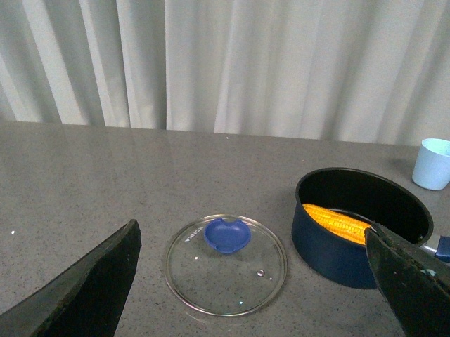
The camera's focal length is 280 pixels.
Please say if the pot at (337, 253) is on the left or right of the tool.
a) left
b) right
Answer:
b
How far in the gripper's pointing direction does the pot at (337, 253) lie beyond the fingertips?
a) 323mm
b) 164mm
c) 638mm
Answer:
b
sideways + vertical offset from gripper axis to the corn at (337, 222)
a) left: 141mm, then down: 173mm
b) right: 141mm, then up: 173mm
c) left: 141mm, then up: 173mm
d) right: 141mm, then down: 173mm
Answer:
d
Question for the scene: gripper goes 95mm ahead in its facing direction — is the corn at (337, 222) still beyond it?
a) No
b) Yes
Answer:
b
